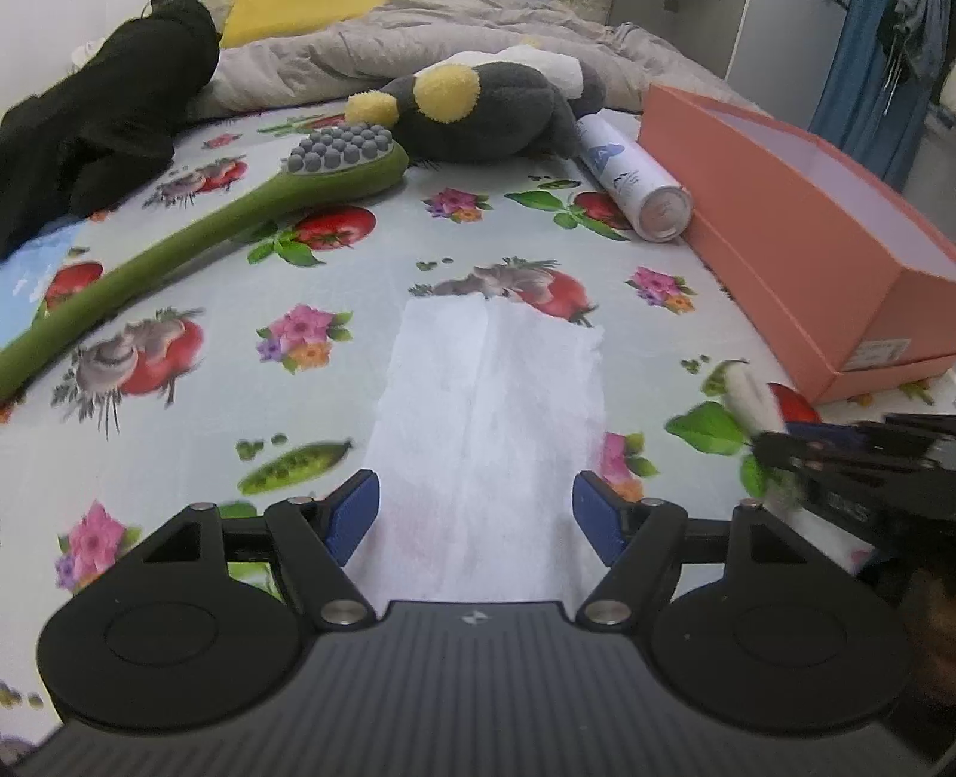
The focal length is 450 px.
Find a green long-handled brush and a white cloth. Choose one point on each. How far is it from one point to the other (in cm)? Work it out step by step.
Green long-handled brush: pixel (343, 163), depth ~ 32.2 cm
White cloth: pixel (489, 419), depth ~ 21.8 cm
Offset across the image ~ 22.4 cm
Depth offset = 32.2 - 21.8 = 10.4 cm
Total distance = sqrt(offset across the image**2 + depth offset**2) = sqrt(22.4**2 + 10.4**2) = 24.7 cm
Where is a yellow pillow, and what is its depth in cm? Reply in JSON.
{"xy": [247, 30], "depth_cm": 105.6}
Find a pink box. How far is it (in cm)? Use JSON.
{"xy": [844, 279], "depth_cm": 20.2}
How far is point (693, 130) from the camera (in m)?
0.327
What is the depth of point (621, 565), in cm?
7.4
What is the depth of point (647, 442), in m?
0.215
